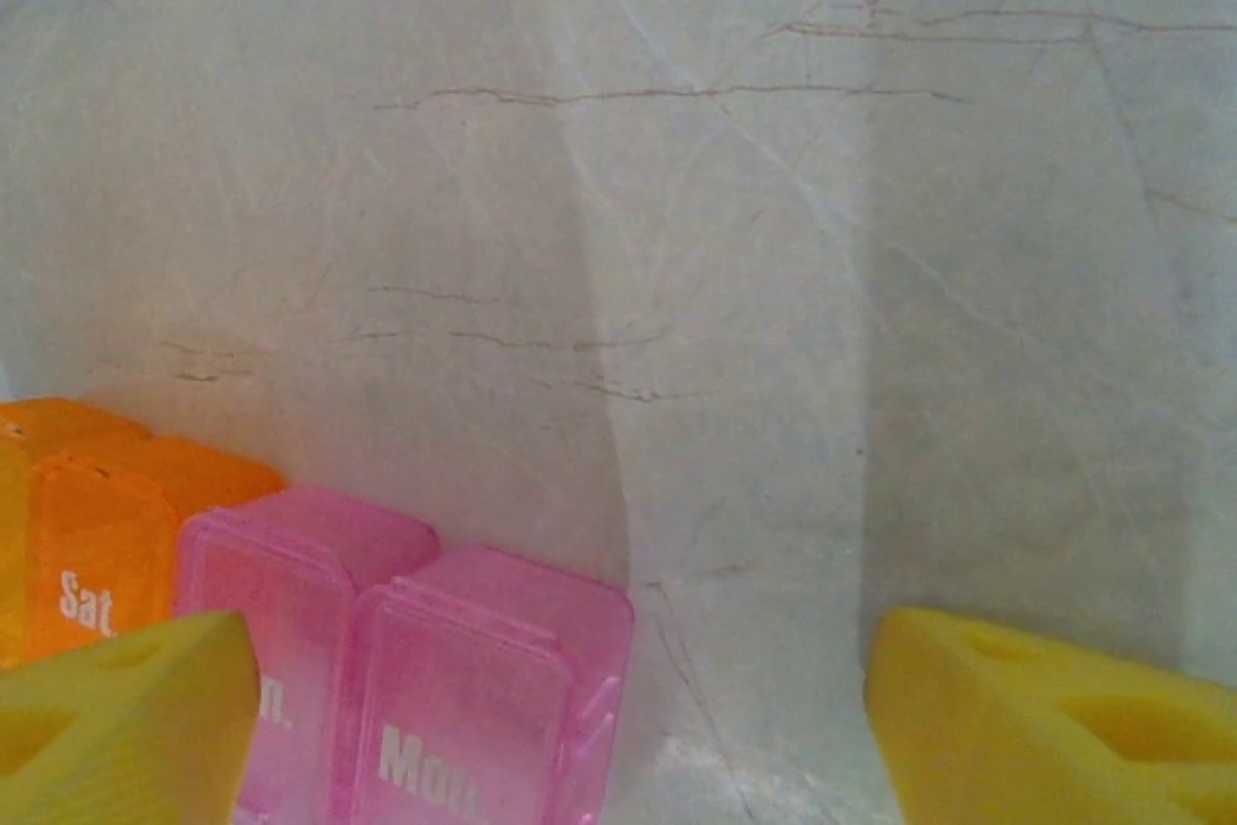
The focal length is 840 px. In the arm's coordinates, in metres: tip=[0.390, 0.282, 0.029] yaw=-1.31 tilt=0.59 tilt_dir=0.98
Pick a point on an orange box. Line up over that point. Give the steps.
Orange box: at (111, 500)
Going straight down, the gripper lands at: (560, 653)
Offset right in the image ~ -0.063 m
Offset up in the image ~ 0.013 m
Image right, in the arm's axes = (cos(yaw), sin(yaw)) = (cos(-1.31), sin(-1.31)) = (0.258, -0.966)
Image up, in the arm's axes = (-sin(yaw), cos(yaw)) = (0.966, 0.258)
Move = offset right * image right + offset up * image up = -0.063 * (0.258, -0.966) + 0.013 * (0.966, 0.258) = (-0.004, 0.064) m
Target = tip + move = (0.390, 0.282) + (-0.004, 0.064) = (0.386, 0.346) m
Distance to move = sqrt((-0.004)**2 + 0.064**2) = 0.064 m
Lined up to begin with (within 0.02 m)? 0.064 >= 0.02, so no
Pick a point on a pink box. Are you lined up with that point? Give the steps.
Pink box: at (487, 655)
Going straight down, the gripper lands at: (560, 653)
Offset right in the image ~ -0.005 m
Offset up in the image ~ 0.001 m
Image right, in the arm's axes = (cos(yaw), sin(yaw)) = (cos(-1.31), sin(-1.31)) = (0.258, -0.966)
Image up, in the arm's axes = (-sin(yaw), cos(yaw)) = (0.966, 0.258)
Move = offset right * image right + offset up * image up = -0.005 * (0.258, -0.966) + 0.001 * (0.966, 0.258) = (0.000, 0.005) m
Target = tip + move = (0.390, 0.282) + (0.000, 0.005) = (0.390, 0.287) m
Distance to move = sqrt(0.000**2 + 0.005**2) = 0.005 m
Lined up (within 0.02 m)? 0.005 < 0.02, so yes
